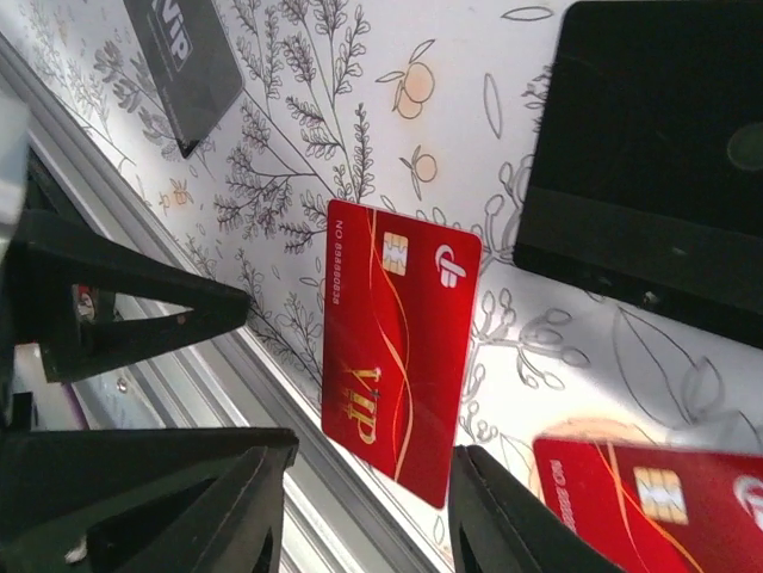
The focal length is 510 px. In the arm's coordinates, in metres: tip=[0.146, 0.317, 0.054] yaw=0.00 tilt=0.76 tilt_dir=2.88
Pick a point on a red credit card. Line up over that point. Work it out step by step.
Red credit card: pixel (403, 262)
Going straight down, the gripper lands at: (503, 388)
Offset right in the picture ~ -0.031 m
Offset up in the picture ~ 0.028 m
Picture right, in the arm's axes = (cos(yaw), sin(yaw)) = (cos(0.00), sin(0.00)) = (1.000, 0.000)
Picture up, in the arm's axes = (-sin(yaw), cos(yaw)) = (0.000, 1.000)
Move = offset right * picture right + offset up * picture up = -0.031 * (1.000, 0.000) + 0.028 * (0.000, 1.000) = (-0.031, 0.028) m
Goal = tip + move = (0.146, 0.317) + (-0.031, 0.028) = (0.115, 0.345) m
Distance to move = sqrt((-0.031)**2 + 0.028**2) = 0.042 m
Lined up before the move (within 0.02 m)? 0.042 >= 0.02, so no
